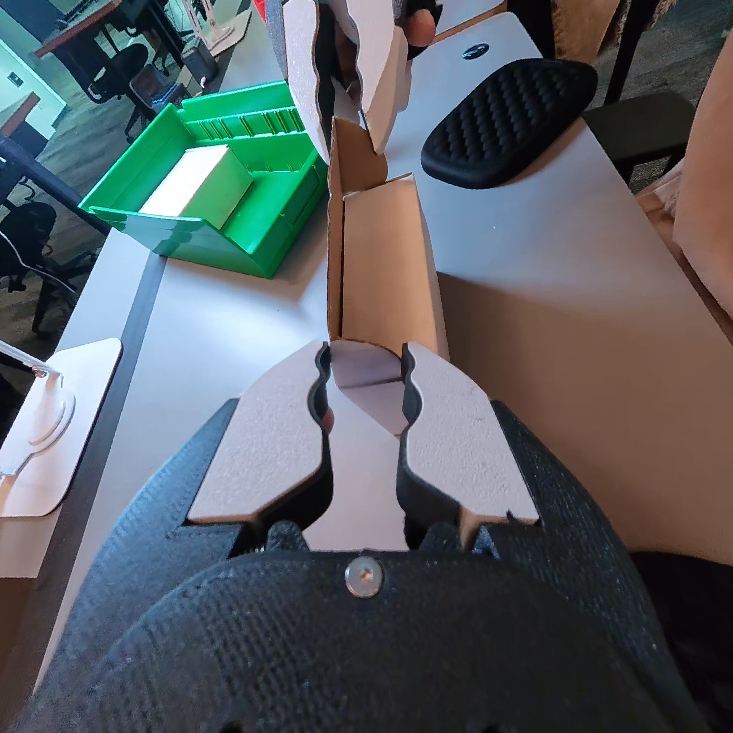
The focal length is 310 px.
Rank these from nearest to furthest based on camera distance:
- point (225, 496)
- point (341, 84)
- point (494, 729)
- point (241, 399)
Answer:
point (494, 729), point (225, 496), point (241, 399), point (341, 84)

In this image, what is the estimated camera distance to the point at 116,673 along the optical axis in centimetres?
4.0

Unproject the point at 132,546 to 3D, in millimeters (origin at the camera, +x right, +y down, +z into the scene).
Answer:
(-44, 34, 57)

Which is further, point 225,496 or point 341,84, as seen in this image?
point 341,84

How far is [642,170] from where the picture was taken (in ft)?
3.443

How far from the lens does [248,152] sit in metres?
0.468

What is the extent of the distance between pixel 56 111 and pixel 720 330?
23.208 feet

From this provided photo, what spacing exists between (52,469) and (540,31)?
1276mm

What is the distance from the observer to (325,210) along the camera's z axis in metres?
0.399

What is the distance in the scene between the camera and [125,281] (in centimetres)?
49.6

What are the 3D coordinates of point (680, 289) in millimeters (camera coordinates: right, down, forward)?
(226, -55, 222)

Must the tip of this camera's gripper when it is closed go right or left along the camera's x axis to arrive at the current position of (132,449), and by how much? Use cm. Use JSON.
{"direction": "left", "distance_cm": 25.7}

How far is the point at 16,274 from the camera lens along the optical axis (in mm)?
1671

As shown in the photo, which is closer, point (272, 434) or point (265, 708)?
point (265, 708)

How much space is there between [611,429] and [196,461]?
23.9 cm

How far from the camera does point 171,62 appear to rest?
11.805ft

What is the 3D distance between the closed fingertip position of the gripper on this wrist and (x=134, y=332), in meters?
0.434

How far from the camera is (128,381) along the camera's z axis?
0.389 meters

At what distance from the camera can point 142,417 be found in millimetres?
354

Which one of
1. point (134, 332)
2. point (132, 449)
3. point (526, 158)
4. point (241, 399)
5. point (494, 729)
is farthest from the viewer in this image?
point (134, 332)

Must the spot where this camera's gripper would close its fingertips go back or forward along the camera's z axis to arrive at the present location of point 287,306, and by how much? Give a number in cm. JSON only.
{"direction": "forward", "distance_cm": 20.6}

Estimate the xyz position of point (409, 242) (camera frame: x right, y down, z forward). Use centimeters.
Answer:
(2.5, -7.3, 18.1)

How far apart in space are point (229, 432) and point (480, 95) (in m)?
0.459

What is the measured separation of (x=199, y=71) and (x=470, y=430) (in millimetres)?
1045

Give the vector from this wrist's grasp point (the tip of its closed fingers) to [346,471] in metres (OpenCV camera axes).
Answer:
(-0.016, 0.094, 0.105)

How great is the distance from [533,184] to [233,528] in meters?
0.375

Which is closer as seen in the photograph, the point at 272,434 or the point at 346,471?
the point at 272,434
